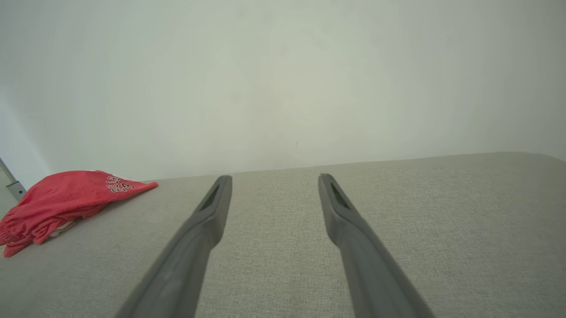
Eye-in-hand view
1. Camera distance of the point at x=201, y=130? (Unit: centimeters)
68.2 cm
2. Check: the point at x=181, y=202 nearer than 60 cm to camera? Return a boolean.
true
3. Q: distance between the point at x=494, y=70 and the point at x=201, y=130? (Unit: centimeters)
76.9 cm
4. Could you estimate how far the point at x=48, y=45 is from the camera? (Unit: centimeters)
67.3 cm
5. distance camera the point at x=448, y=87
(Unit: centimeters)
49.1 cm
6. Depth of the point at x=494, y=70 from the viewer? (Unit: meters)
0.456 m
